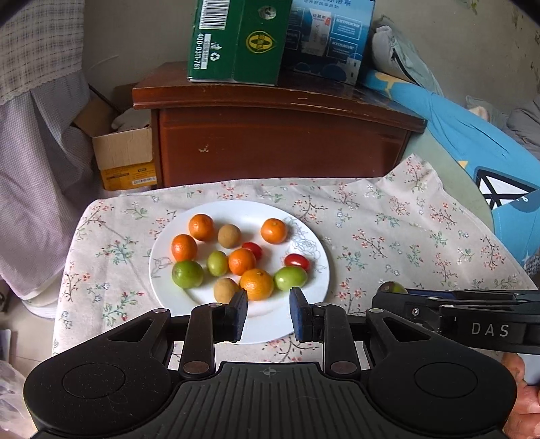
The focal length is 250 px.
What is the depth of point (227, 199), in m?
0.372
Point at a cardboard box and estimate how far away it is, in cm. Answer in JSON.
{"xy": [239, 37], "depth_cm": 23.4}
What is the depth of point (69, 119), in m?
0.323
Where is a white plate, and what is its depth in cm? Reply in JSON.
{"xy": [269, 322], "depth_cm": 23.7}
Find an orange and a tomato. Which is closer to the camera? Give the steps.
Orange: pixel (255, 281), depth: about 24.5 cm
Tomato: pixel (293, 259), depth: about 28.3 cm
Compare the depths: 24.5 < 28.3
Closer: orange
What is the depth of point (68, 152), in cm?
32.9
